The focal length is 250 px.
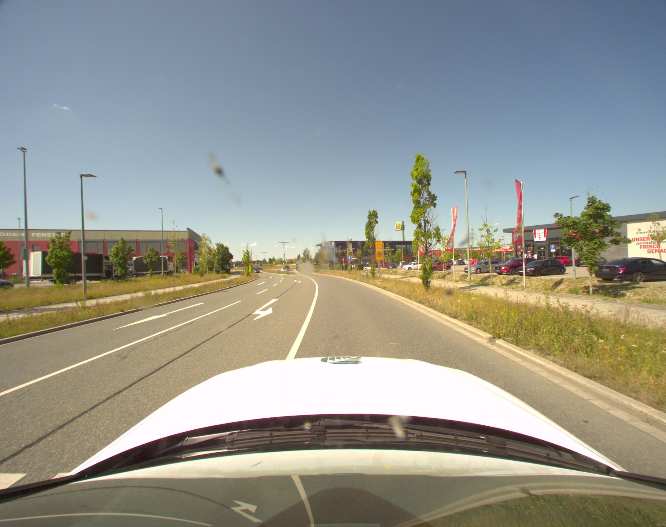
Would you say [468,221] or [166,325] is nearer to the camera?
[166,325]

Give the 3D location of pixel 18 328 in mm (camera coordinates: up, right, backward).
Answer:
(-1791, -8673, -6765)

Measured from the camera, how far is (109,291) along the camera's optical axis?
16.4m

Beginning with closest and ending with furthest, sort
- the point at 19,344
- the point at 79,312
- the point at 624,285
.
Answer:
the point at 19,344 < the point at 79,312 < the point at 624,285

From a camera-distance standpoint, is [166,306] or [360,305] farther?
[166,306]

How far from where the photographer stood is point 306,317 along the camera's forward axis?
7.38m

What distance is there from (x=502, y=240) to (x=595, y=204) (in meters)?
7.68

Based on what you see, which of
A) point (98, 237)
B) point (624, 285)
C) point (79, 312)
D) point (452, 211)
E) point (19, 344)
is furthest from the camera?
point (98, 237)

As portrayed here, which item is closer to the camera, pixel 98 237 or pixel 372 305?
pixel 372 305

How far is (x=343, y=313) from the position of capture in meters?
7.87

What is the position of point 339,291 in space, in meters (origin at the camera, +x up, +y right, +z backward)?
(-1.70, 0.09, -14.83)

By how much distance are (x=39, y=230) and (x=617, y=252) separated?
109084 millimetres

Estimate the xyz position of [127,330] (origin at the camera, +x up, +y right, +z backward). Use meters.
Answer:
(-1.81, -5.65, -6.70)

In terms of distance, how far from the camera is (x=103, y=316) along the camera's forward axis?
884 centimetres

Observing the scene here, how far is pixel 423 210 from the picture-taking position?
39.2ft

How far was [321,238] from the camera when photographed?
161ft

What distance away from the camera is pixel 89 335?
6242 millimetres

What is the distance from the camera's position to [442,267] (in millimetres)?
39301

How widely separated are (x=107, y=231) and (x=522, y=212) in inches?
3282

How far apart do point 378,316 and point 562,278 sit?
19.5 meters

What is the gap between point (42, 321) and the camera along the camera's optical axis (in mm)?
7430

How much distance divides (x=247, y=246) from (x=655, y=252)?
53.3 meters

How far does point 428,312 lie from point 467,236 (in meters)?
10.3
